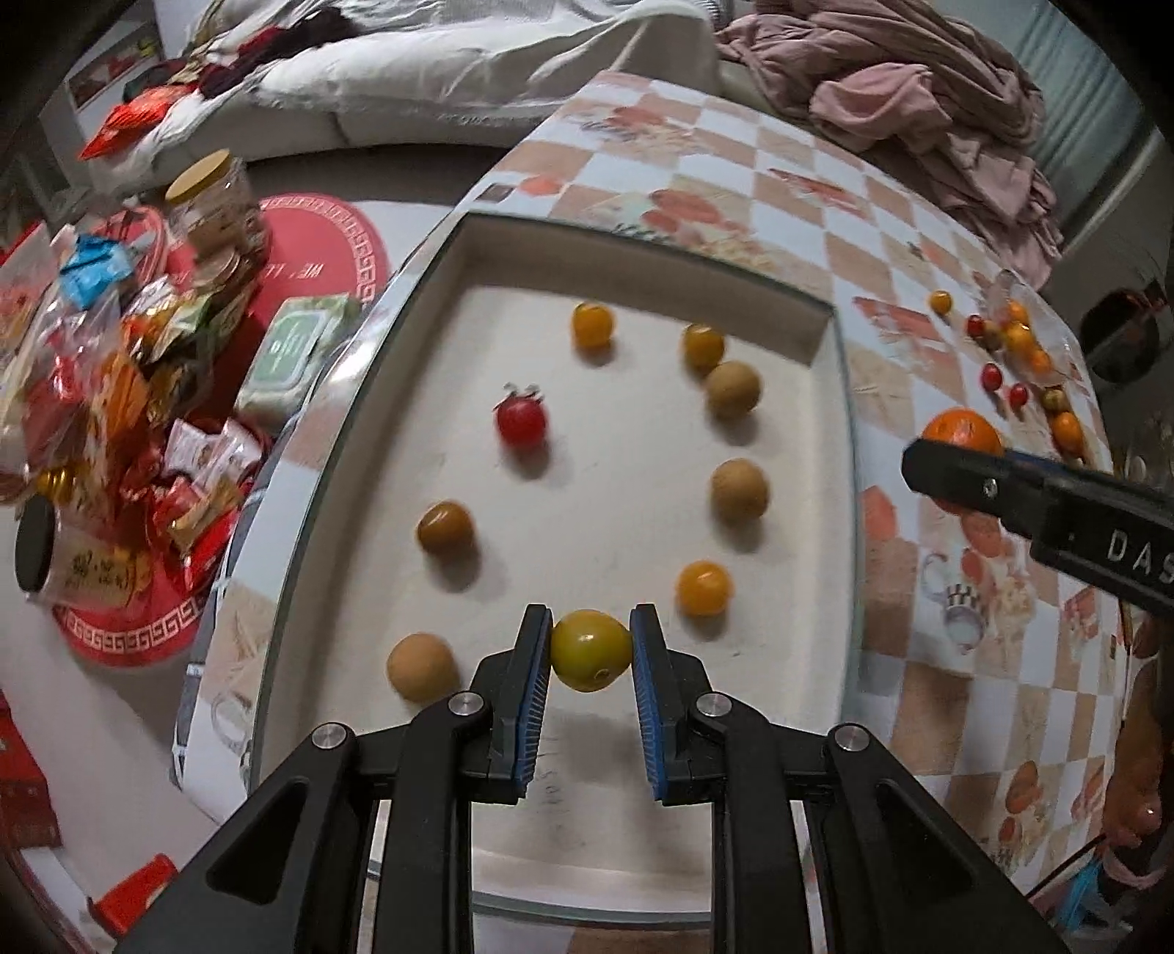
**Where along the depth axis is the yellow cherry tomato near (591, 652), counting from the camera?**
0.108 m

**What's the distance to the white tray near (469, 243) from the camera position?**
0.209 m

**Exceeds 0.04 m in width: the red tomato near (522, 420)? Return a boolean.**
false

